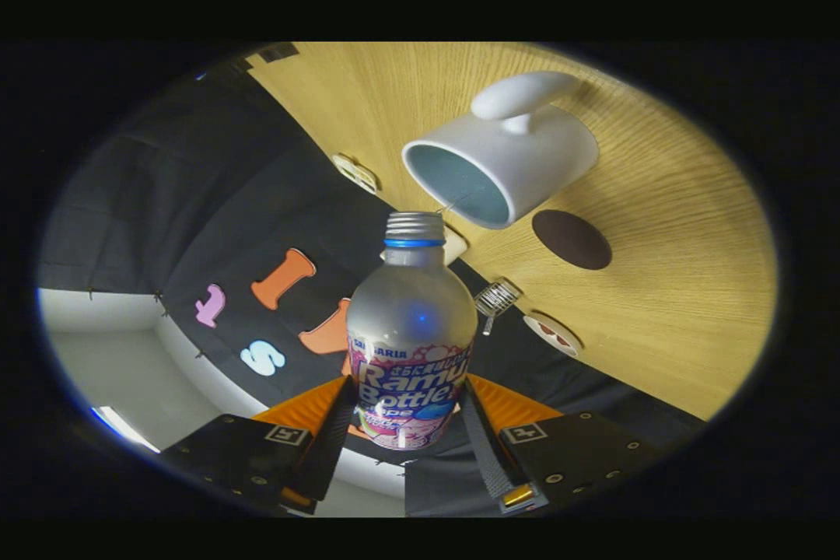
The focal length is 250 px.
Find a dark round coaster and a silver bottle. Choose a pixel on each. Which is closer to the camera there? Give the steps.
Dark round coaster: pixel (571, 239), depth ~ 22.5 cm
Silver bottle: pixel (411, 327), depth ~ 10.0 cm
Comparison: 10.0 < 22.5
Answer: silver bottle
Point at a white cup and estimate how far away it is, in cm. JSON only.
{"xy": [510, 155], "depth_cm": 8.5}
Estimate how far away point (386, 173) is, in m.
0.488
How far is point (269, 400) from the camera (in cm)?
102.2
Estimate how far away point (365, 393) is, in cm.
12.0
